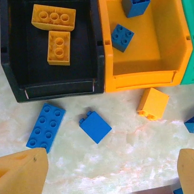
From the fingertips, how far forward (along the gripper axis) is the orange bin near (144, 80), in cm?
17.9 cm

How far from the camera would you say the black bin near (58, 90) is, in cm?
25.7 cm

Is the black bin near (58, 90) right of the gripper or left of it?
left

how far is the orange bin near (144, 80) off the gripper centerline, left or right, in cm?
right 4.5 cm

